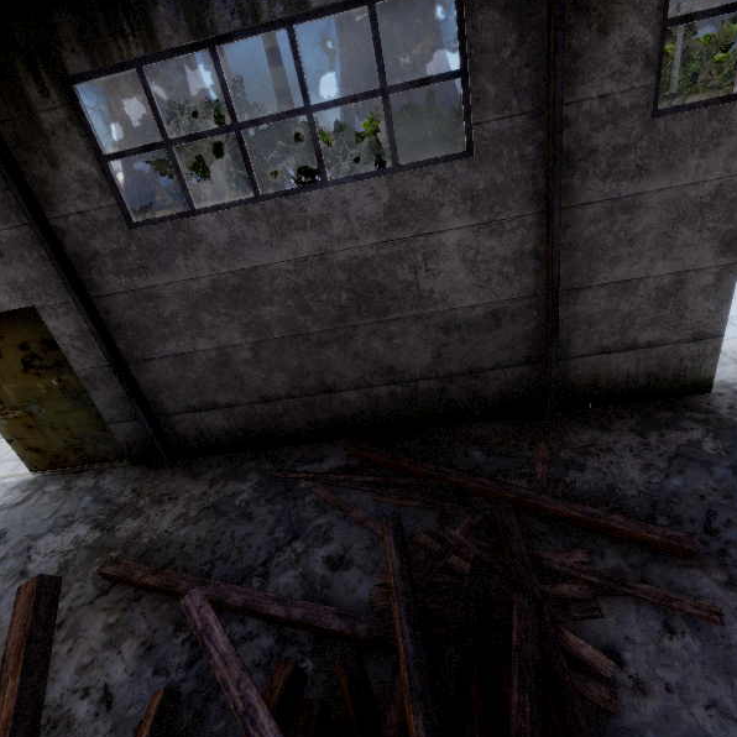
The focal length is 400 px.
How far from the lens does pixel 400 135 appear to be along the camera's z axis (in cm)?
2148

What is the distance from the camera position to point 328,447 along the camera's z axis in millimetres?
8275

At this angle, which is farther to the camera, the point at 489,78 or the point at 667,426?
the point at 667,426

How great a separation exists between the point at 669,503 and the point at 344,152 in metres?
26.1

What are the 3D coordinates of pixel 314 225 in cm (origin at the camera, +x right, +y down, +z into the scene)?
(-86, -229, 629)

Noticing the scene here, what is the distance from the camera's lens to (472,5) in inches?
191

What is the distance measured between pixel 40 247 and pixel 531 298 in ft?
27.5

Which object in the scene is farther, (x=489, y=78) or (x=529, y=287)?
(x=529, y=287)

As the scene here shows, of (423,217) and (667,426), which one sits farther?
(667,426)

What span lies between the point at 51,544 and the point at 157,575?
3.00 m

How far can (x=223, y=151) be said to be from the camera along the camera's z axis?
2137cm

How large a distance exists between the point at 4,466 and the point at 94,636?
745 centimetres

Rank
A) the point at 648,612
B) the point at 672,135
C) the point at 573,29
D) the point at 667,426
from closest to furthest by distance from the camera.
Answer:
1. the point at 648,612
2. the point at 573,29
3. the point at 672,135
4. the point at 667,426

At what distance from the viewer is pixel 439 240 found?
20.6 feet

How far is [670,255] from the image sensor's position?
619cm

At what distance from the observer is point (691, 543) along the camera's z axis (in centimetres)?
484

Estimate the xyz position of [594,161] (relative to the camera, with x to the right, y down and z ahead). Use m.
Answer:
(3.27, -3.00, 5.62)

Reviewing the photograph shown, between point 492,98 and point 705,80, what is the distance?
41.2 m

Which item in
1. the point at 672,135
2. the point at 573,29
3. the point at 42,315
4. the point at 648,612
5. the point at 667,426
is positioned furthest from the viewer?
the point at 42,315

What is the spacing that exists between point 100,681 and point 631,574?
266 inches

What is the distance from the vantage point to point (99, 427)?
8.89m

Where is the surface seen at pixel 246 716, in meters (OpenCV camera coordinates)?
(-1.00, 2.87, 3.35)

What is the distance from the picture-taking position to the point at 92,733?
4.65 m
